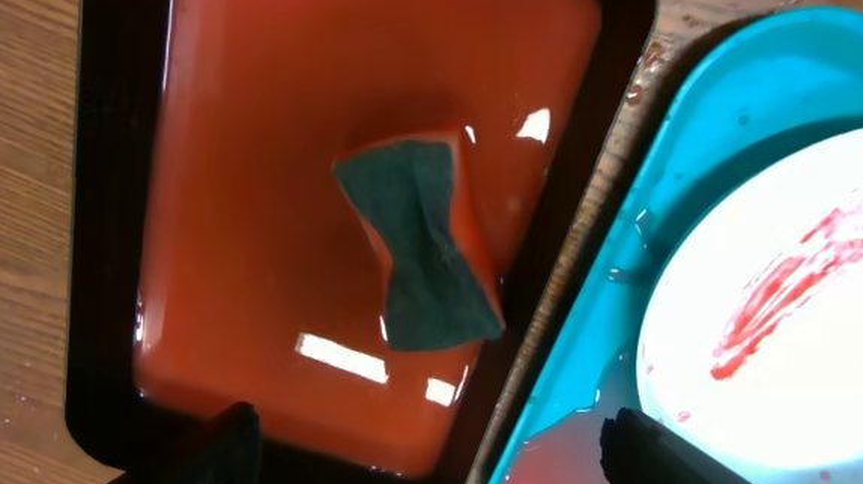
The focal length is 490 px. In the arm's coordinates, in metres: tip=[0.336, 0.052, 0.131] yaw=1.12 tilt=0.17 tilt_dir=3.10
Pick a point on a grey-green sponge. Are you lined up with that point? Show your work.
Grey-green sponge: at (420, 256)
Spot straight below the gripper: (450, 260)
Gap right in the picture: about -0.012 m
Gap up in the picture: about 0.002 m
Picture right, in the arm's axes = (cos(yaw), sin(yaw)) = (cos(1.12), sin(1.12)) = (0.436, 0.900)
Picture up, in the arm's axes = (-sin(yaw), cos(yaw)) = (-0.900, 0.436)
Move = gap right * picture right + gap up * picture up = -0.012 * (0.436, 0.900) + 0.002 * (-0.900, 0.436) = (-0.007, -0.010) m
Goal = tip + move = (0.336, 0.052) + (-0.007, -0.010) = (0.329, 0.042) m
Distance to move = sqrt((-0.007)^2 + (-0.010)^2) = 0.012 m
Lined up (within 0.02 m)? 0.012 < 0.02, so yes
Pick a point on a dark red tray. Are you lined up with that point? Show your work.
Dark red tray: at (253, 136)
Spot straight below the gripper: (450, 260)
Gap right in the picture: about -0.088 m
Gap up in the picture: about 0.047 m
Picture right, in the arm's axes = (cos(yaw), sin(yaw)) = (cos(1.12), sin(1.12)) = (0.436, 0.900)
Picture up, in the arm's axes = (-sin(yaw), cos(yaw)) = (-0.900, 0.436)
Move = gap right * picture right + gap up * picture up = -0.088 * (0.436, 0.900) + 0.047 * (-0.900, 0.436) = (-0.081, -0.059) m
Goal = tip + move = (0.336, 0.052) + (-0.081, -0.059) = (0.255, -0.007) m
Distance to move = sqrt((-0.081)^2 + (-0.059)^2) = 0.100 m
Lined up (within 0.02 m)? 0.100 >= 0.02, so no
